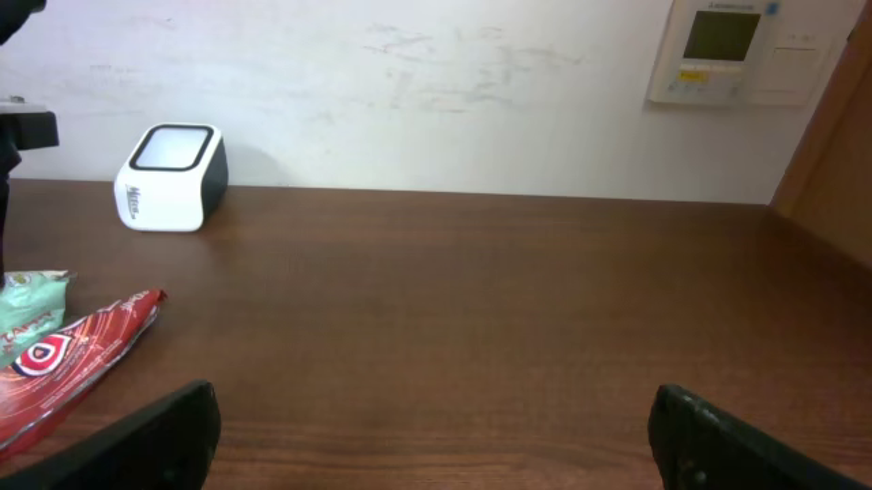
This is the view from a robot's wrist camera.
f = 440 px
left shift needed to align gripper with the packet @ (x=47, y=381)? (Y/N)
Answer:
Y.
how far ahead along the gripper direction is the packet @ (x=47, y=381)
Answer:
13.7 cm.
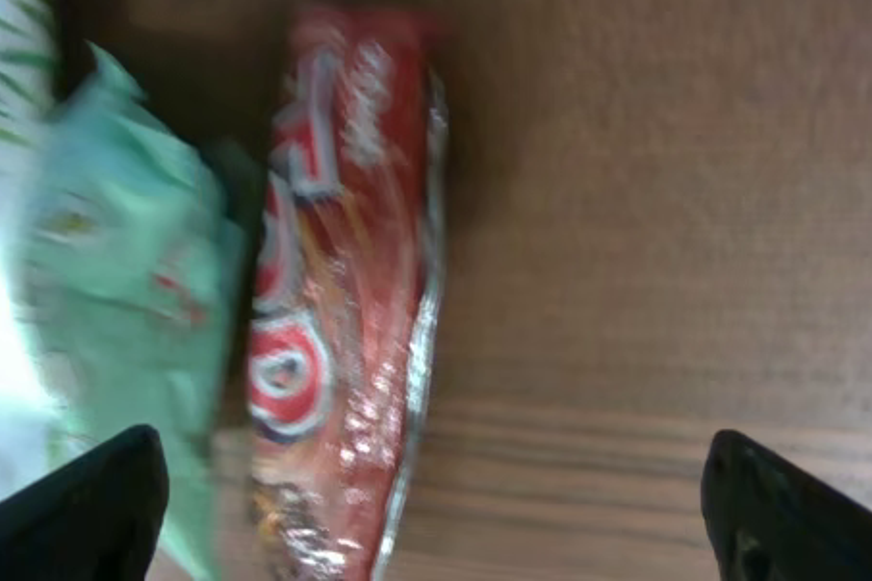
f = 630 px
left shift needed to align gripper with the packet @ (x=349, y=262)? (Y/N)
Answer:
Y.
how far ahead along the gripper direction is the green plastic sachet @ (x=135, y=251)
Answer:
5.1 cm.
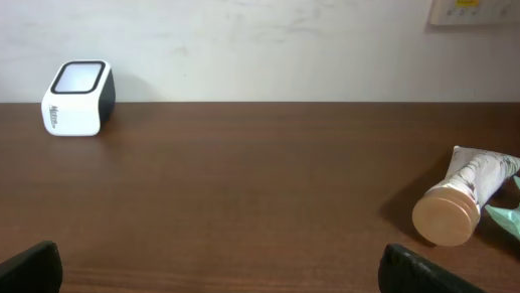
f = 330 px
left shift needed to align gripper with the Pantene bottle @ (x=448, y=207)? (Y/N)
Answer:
N.
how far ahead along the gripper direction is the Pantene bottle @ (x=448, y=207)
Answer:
16.7 cm.
